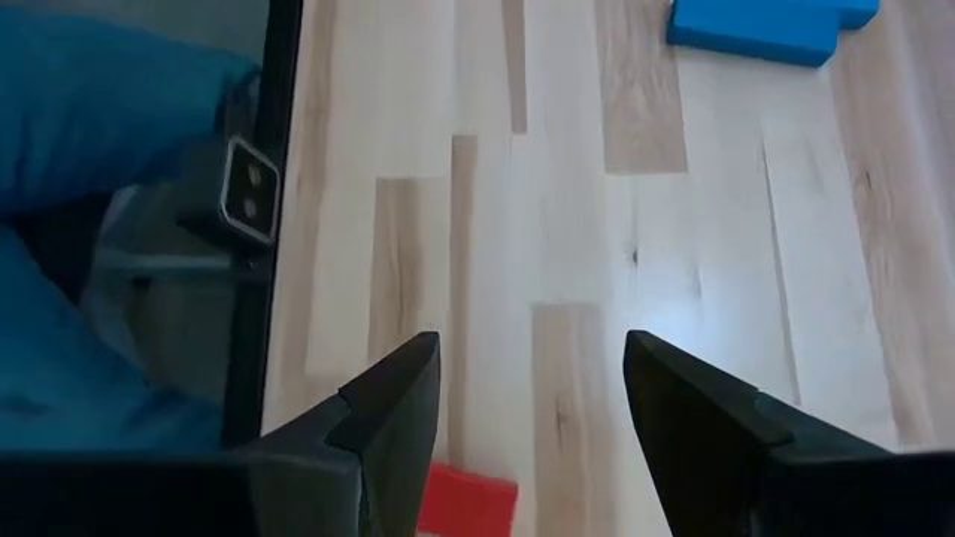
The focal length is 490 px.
If the arm is centered on the blue block @ 778,30 and needs to be centered on the red angled block @ 469,504, does it move left or right in the camera view?
Answer:
left
If the red angled block @ 469,504 is handed over to where the blue block @ 778,30 sits, which way does it travel in the image, left or right?
Answer:
right
